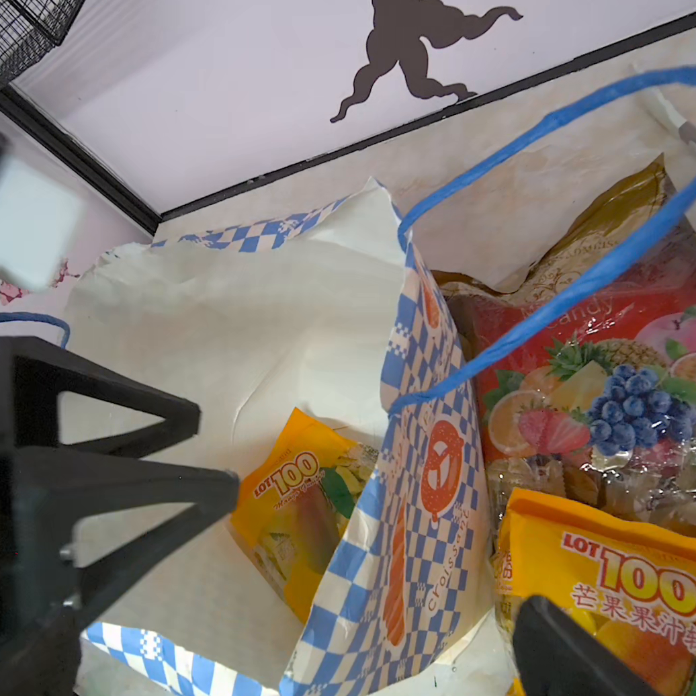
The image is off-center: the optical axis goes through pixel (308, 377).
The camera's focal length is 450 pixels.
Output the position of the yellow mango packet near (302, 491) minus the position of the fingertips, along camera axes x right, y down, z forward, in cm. (0.8, 5.7, 31.7)
